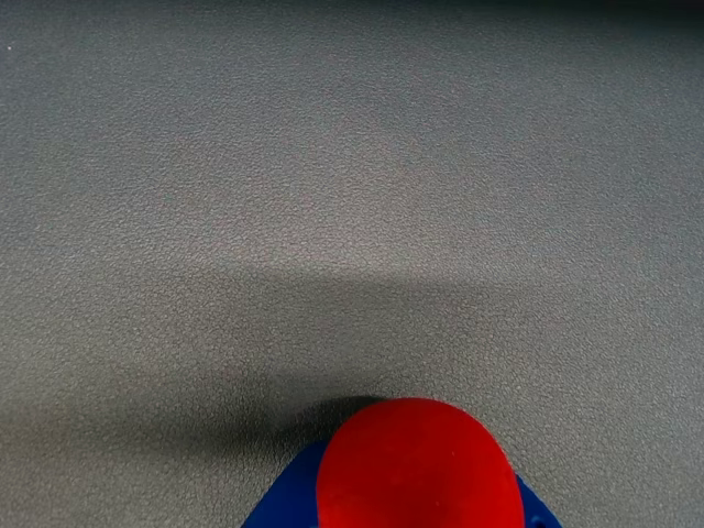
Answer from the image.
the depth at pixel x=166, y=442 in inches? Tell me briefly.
About 4.2 in.
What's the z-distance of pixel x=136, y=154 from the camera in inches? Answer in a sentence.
Pixel x=136, y=154 sits about 5.2 in away.
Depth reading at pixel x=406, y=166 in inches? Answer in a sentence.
It's roughly 5.3 in from the lens.
